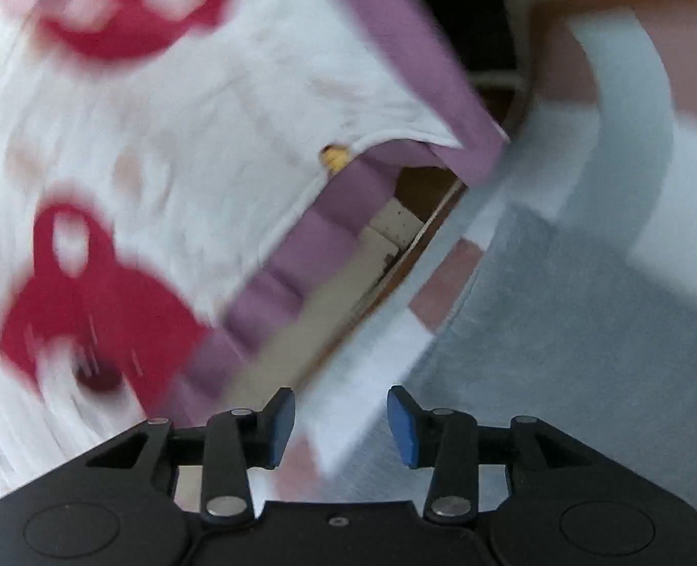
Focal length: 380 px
Pixel (319, 184) sits 0.293 metres from the camera.
Looking through the camera, pixel (75, 285) is about 0.255 metres away.
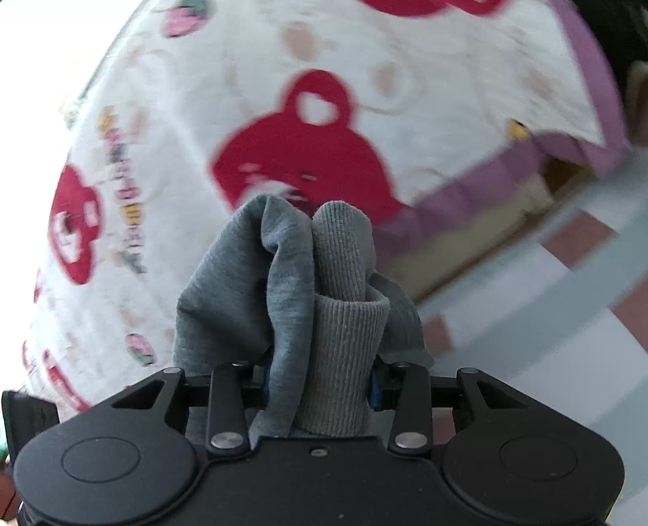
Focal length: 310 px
Pixel (304, 380) sits 0.106 metres from the camera.
Looking through the camera, pixel (171, 65) is about 0.293 metres away.
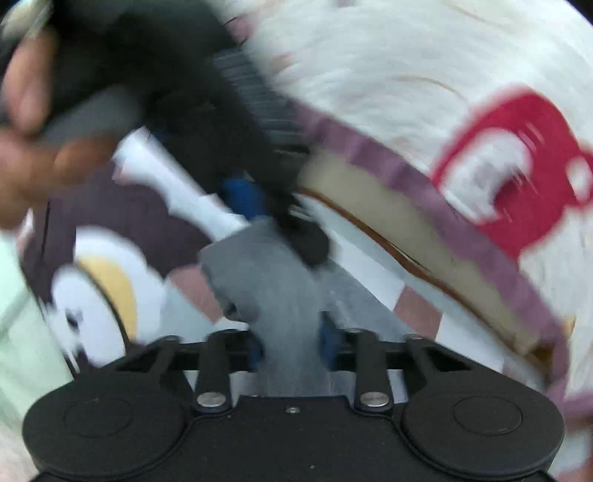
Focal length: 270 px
Pixel (432, 139) sits 0.282 metres from the camera.
Looking through the camera, pixel (375, 445) is about 0.045 metres away.
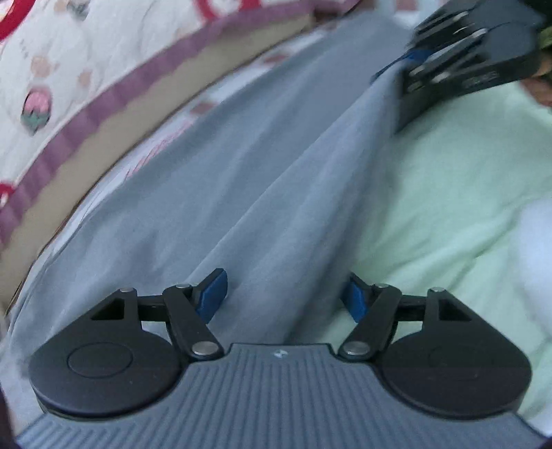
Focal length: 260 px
Pixel (413, 277) sits 0.164 metres from the camera.
Looking through the camera, pixel (126, 58) is about 0.335 metres away.
